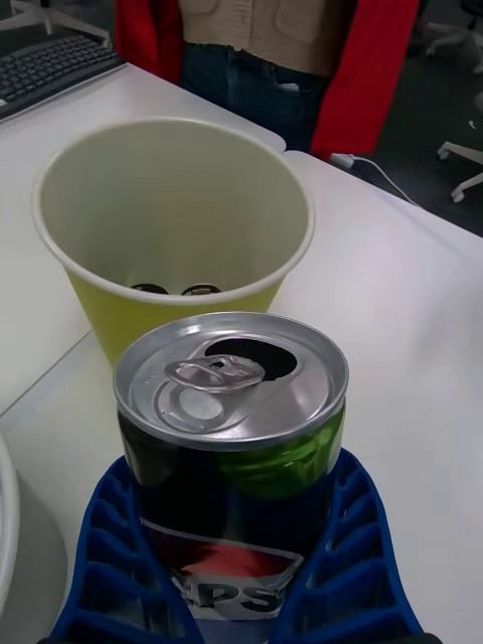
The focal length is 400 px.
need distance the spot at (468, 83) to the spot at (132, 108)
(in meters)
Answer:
About 3.20 m.
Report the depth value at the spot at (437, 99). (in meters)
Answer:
About 2.71 m.
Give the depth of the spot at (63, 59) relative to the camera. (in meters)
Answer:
About 0.77 m.
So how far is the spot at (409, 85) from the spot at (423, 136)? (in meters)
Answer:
About 0.69 m.
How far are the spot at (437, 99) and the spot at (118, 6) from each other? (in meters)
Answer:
About 2.66 m.
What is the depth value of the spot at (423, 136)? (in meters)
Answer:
About 2.40 m.
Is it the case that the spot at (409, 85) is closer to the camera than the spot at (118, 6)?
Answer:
No.
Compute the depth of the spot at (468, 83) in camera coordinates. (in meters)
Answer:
About 2.91 m.
